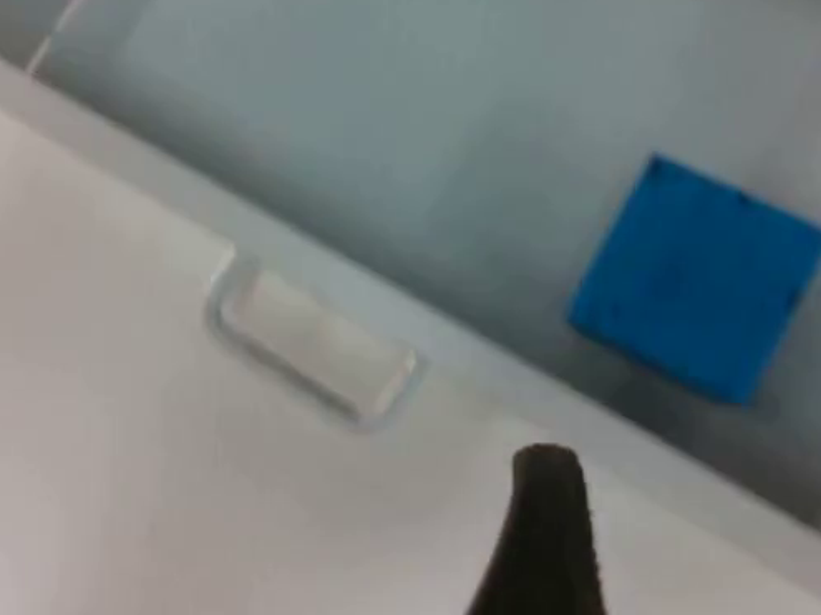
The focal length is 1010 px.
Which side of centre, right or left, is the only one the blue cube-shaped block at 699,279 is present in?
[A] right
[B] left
[A]
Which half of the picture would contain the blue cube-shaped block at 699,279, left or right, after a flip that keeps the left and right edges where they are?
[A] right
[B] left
[A]
